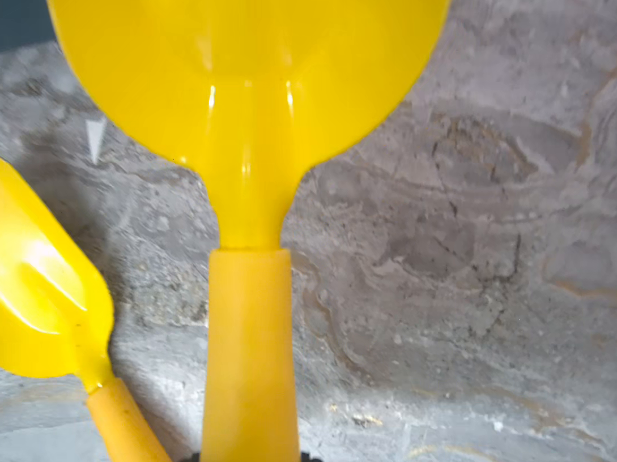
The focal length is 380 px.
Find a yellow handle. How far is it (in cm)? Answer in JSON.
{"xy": [250, 457], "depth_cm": 6.7}
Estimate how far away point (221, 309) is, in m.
0.077
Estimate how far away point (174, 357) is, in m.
0.175
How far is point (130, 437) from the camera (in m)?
0.163
